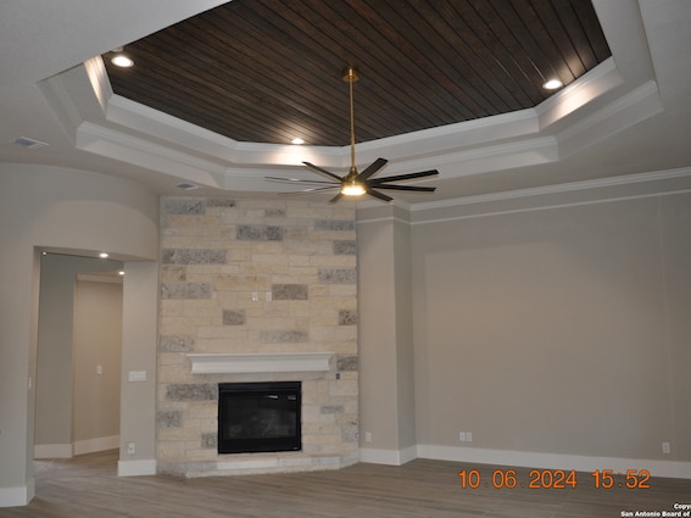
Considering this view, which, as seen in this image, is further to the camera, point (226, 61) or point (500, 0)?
point (226, 61)

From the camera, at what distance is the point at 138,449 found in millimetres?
7211

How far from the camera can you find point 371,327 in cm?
808

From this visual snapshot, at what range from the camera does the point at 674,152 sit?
20.2ft

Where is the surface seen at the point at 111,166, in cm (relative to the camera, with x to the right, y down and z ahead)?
(-241, -95, 639)

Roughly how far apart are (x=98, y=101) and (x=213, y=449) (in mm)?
4217

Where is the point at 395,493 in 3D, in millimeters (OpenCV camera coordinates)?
(500, 2346, 6283)

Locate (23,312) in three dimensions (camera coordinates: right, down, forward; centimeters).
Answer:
(-318, 53, 614)

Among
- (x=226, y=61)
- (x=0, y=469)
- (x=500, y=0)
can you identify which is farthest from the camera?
(x=0, y=469)

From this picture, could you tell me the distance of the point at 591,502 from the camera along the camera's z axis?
5.73 m

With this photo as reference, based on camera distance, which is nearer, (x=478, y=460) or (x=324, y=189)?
(x=324, y=189)

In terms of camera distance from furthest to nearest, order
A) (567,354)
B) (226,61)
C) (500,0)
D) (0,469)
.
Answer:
(567,354)
(0,469)
(226,61)
(500,0)

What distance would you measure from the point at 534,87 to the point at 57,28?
4006mm

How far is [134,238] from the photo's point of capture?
276 inches

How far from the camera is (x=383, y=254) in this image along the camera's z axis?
808 cm

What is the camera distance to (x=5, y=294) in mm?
6109

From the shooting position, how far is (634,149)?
6.05m

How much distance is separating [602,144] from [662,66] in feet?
5.80

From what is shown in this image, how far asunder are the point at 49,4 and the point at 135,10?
0.44 m

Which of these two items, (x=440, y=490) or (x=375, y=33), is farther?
(x=440, y=490)

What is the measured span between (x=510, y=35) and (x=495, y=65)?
501 millimetres

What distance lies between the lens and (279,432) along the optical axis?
25.3 ft

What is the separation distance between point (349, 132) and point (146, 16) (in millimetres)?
3544
